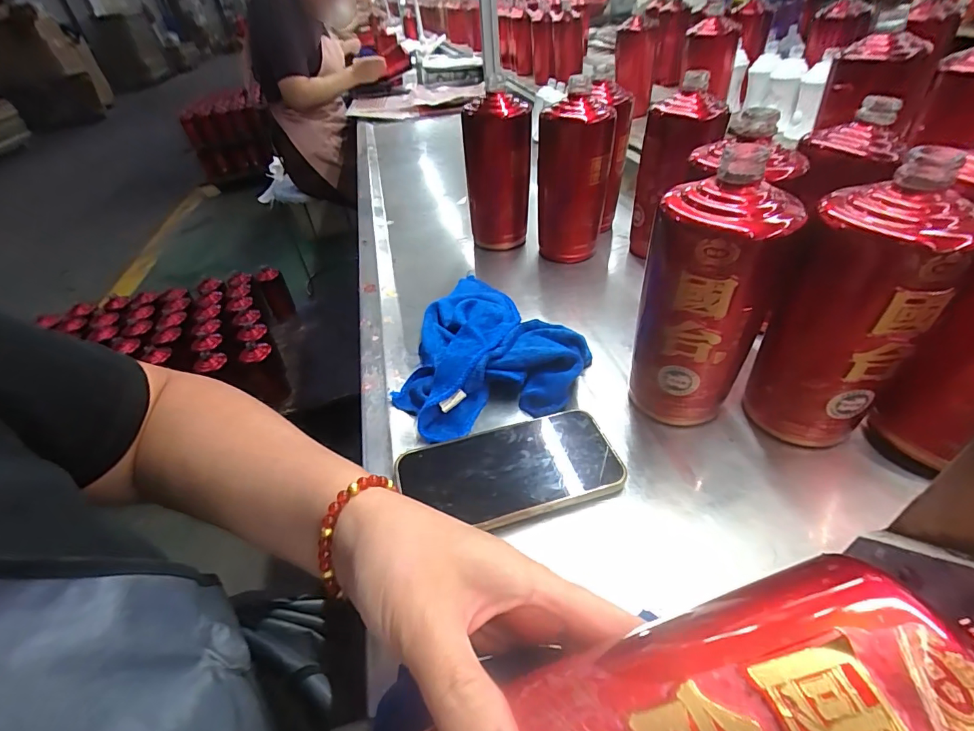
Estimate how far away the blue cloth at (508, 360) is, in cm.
44.7
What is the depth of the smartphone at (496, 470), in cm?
33.1
